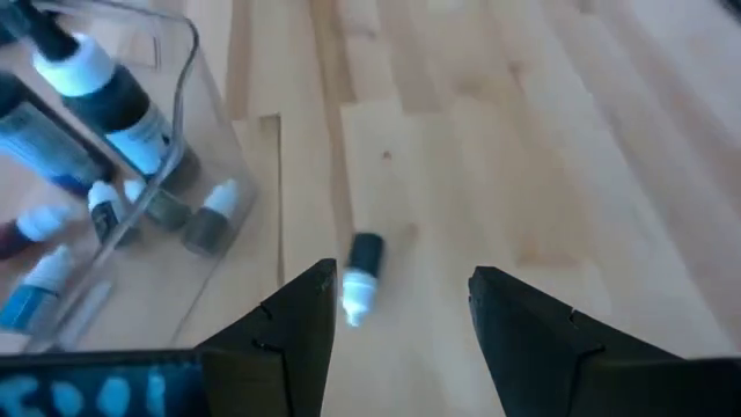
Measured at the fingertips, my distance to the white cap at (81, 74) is 0.178 metres.
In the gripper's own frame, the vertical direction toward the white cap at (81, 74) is up.
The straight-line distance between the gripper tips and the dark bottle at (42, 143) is 0.231 metres.
